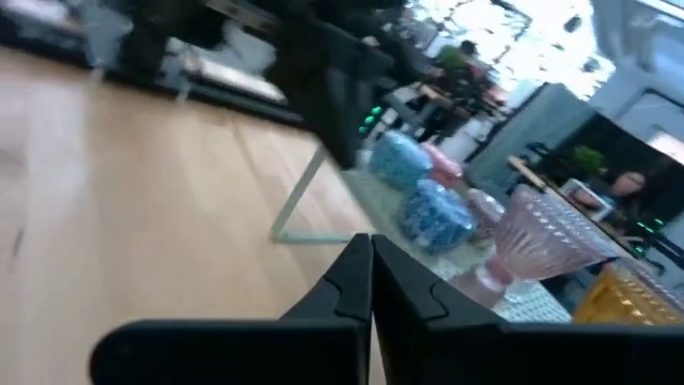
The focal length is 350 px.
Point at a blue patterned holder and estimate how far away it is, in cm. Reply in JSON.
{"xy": [438, 222], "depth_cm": 29.3}
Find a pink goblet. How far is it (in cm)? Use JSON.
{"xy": [549, 241], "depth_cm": 22.1}
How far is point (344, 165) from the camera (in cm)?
22.3
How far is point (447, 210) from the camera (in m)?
0.29
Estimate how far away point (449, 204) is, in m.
0.30
